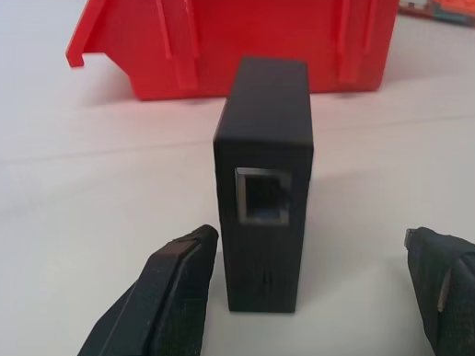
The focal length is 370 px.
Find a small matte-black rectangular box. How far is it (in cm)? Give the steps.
Pixel: (262, 180)
Edges: (216, 184), (307, 184)
Size in pixels = 307 - 216 = 91 px
Actual size: about 1.9 cm
Depth = focal length * actual size / size in pixels = 370 * 1.9 / 91 = 7.7 cm
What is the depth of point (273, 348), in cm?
9.4
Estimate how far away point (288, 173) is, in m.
0.074
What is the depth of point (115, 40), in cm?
18.1
